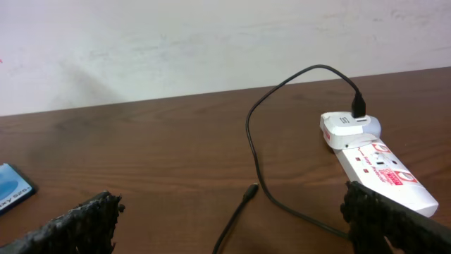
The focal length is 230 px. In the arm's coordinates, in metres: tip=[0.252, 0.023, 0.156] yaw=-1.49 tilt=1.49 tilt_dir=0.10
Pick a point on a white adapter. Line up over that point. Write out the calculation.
White adapter: at (371, 165)
Going straight down, the gripper lands: below the picture
Offset right in the picture ≈ 0.167 m
Offset up in the picture ≈ 0.162 m
Picture right, in the arm's axes = (cos(yaw), sin(yaw)) = (cos(-1.49), sin(-1.49)) = (0.081, -0.997)
Picture up, in the arm's axes = (-sin(yaw), cos(yaw)) = (0.997, 0.081)
Move = offset right × picture right + offset up × picture up = 0.167 × (0.081, -0.997) + 0.162 × (0.997, 0.081) = (0.175, -0.153) m
Goal = tip + move = (0.252, 0.023) + (0.175, -0.153) = (0.427, -0.130) m
Length of the move = √(0.175² + (-0.153)²) = 0.232 m
Lined up before the move (within 0.02 m)? 0.232 ≥ 0.02, so no
